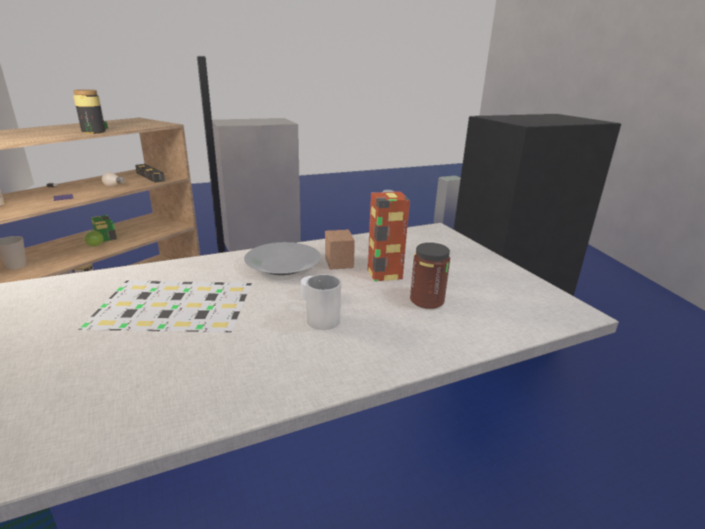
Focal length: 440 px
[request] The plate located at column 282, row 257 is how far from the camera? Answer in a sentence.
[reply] Relative to the camera, the plate located at column 282, row 257 sits at a depth of 46 in.
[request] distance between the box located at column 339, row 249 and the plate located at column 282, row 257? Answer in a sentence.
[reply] Measured point to point, the box located at column 339, row 249 and the plate located at column 282, row 257 are 7 in apart.
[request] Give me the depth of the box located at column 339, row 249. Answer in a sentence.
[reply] The distance from the camera to the box located at column 339, row 249 is 44 in.
